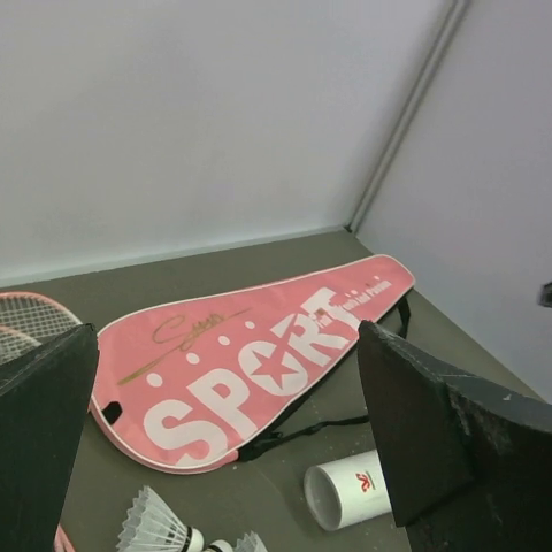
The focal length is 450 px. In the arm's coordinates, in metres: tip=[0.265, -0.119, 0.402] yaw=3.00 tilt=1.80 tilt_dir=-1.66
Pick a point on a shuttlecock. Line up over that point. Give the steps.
Shuttlecock: at (153, 528)
Going straight down, the gripper lands: below the image
Offset right in the image ~ 0.002 m
Offset up in the image ~ 0.086 m
Image right, in the arm's axes = (cos(yaw), sin(yaw)) = (cos(3.00), sin(3.00)) = (-0.990, 0.141)
Image up, in the arm's axes = (-sin(yaw), cos(yaw)) = (-0.141, -0.990)
Move = offset right * image right + offset up * image up = 0.002 * (-0.990, 0.141) + 0.086 * (-0.141, -0.990) = (-0.014, -0.085) m
Target = tip + move = (0.265, -0.119) + (-0.014, -0.085) = (0.251, -0.204) m
Length of the move = sqrt((-0.014)**2 + (-0.085)**2) = 0.086 m
Lined up before moving (within 0.02 m)? 0.086 >= 0.02, so no
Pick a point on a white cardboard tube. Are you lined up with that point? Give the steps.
White cardboard tube: at (345, 489)
Going straight down, the gripper lands: below the image
Offset right in the image ~ 0.196 m
Offset up in the image ~ 0.141 m
Image right, in the arm's axes = (cos(yaw), sin(yaw)) = (cos(3.00), sin(3.00)) = (-0.990, 0.141)
Image up, in the arm's axes = (-sin(yaw), cos(yaw)) = (-0.141, -0.990)
Move = offset right * image right + offset up * image up = 0.196 * (-0.990, 0.141) + 0.141 * (-0.141, -0.990) = (-0.214, -0.112) m
Target = tip + move = (0.265, -0.119) + (-0.214, -0.112) = (0.051, -0.231) m
Length of the move = sqrt((-0.214)**2 + (-0.112)**2) = 0.242 m
Lined up (within 0.02 m)? 0.242 >= 0.02, so no
